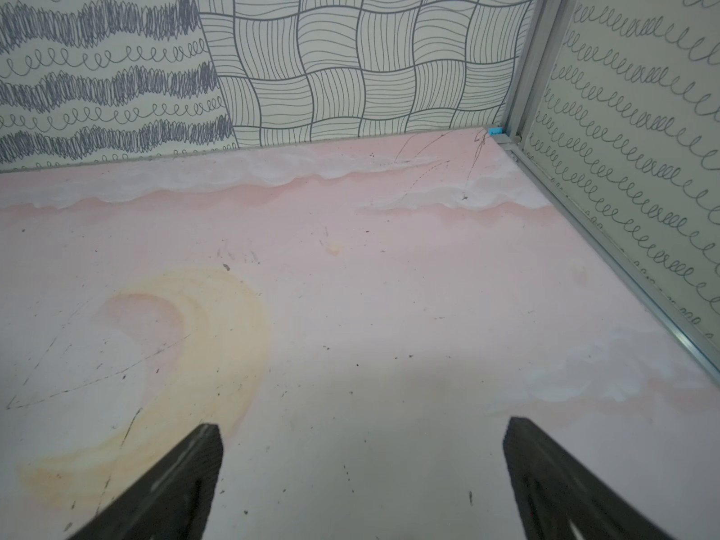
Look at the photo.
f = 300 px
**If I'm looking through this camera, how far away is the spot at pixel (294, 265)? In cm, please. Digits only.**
26.4

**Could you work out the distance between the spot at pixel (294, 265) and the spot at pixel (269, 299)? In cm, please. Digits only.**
3.7

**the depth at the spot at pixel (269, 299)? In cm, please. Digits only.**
24.0

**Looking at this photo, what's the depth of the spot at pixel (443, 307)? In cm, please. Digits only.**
23.5

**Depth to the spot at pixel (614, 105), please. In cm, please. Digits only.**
28.8

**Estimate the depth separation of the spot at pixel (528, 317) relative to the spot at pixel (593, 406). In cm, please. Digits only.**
4.3

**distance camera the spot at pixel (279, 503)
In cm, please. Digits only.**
15.5

